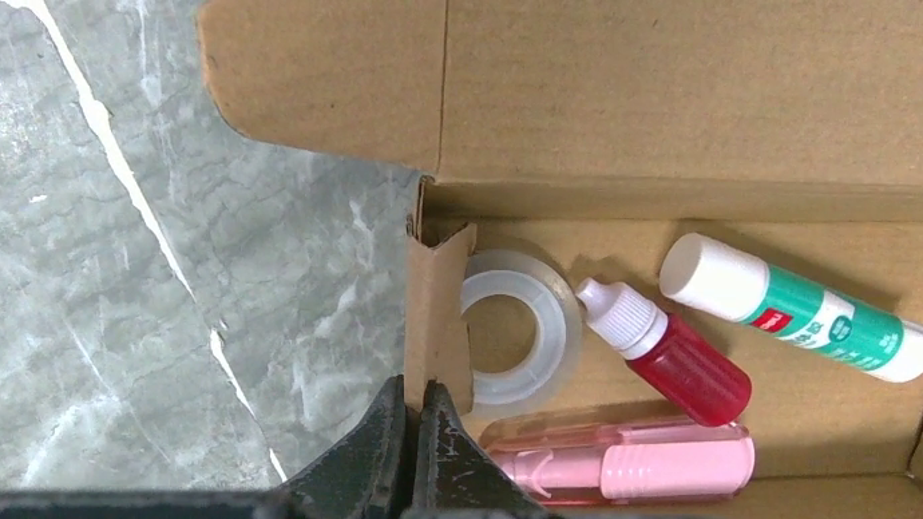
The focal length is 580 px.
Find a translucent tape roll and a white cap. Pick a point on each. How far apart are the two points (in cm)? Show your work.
Translucent tape roll: pixel (507, 273), depth ≈ 16.3 cm
White cap: pixel (625, 317), depth ≈ 15.9 cm
Difference across the image ≈ 3.4 cm
Depth difference = 16.3 - 15.9 = 0.4 cm
Straight-line distance = sqrt(difference across the image^2 + depth difference^2) = sqrt(3.4^2 + 0.4^2) = 3.4 cm
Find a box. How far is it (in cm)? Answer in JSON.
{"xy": [791, 127], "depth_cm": 11.1}
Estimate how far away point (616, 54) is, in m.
0.104
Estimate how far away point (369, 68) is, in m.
0.098
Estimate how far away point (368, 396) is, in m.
0.178
